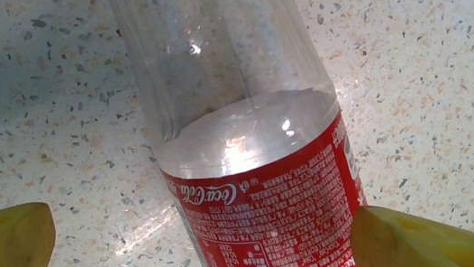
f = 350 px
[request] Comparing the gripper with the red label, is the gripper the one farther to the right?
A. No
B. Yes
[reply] A
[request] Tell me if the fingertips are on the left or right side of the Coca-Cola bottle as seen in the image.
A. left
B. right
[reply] A
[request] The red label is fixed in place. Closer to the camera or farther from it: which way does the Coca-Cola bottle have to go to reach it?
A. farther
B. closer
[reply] B
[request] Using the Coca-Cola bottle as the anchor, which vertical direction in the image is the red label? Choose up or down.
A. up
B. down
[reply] B
